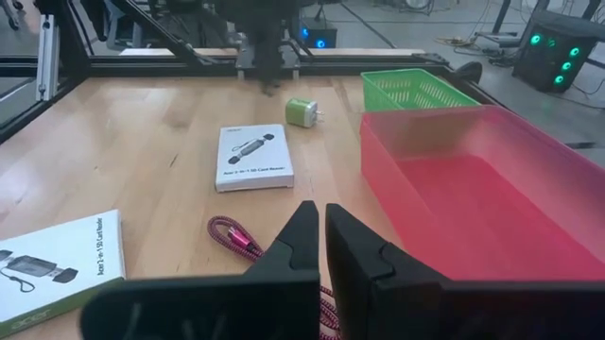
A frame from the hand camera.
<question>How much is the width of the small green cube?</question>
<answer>about 1.9 inches</answer>
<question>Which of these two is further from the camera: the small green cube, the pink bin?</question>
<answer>the small green cube</answer>
